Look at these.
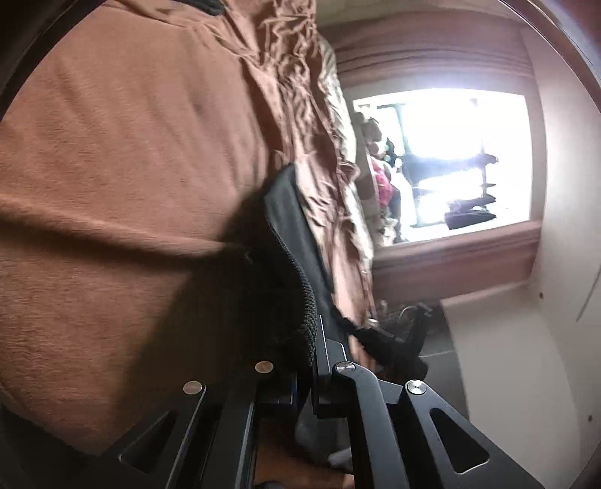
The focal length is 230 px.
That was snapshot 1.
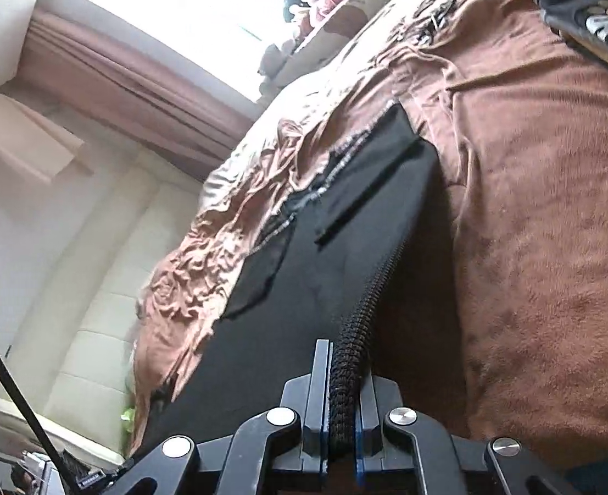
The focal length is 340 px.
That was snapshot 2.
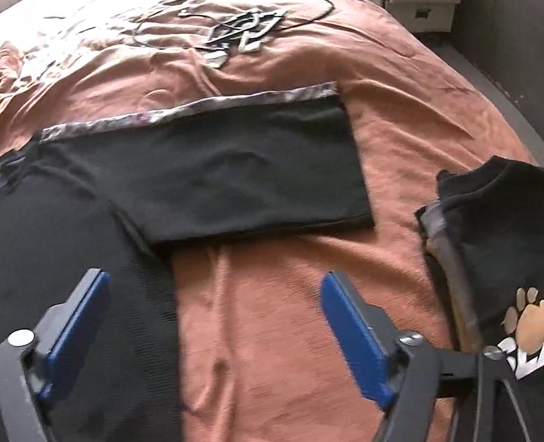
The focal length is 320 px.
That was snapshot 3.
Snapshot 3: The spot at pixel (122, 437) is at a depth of 195 millimetres.
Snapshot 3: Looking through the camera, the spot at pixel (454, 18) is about 1050 millimetres away.
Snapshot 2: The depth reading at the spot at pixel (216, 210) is 1309 millimetres.
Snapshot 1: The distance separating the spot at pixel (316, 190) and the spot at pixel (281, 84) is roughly 300 millimetres.
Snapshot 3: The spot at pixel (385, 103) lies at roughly 376 millimetres from the camera.
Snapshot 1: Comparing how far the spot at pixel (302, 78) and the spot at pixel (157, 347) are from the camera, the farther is the spot at pixel (302, 78).
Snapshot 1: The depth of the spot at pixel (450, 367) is 1448 millimetres.
